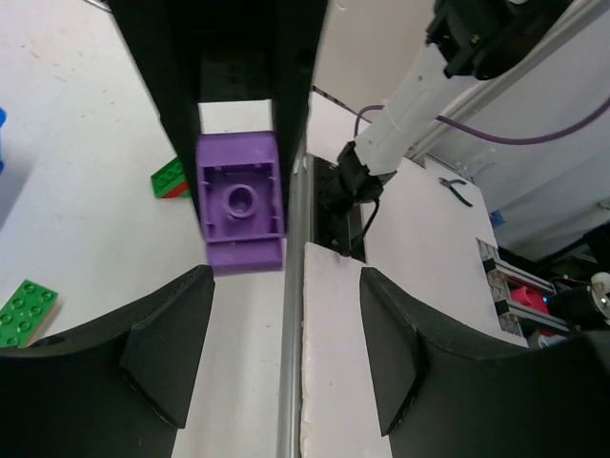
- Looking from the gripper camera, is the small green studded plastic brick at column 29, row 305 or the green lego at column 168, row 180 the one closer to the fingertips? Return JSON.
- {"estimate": "small green studded plastic brick"}
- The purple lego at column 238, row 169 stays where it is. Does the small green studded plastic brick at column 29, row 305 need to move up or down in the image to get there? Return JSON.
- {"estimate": "up"}
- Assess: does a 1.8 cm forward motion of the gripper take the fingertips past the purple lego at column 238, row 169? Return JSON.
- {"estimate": false}
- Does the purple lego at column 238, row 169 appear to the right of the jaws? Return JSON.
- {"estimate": false}
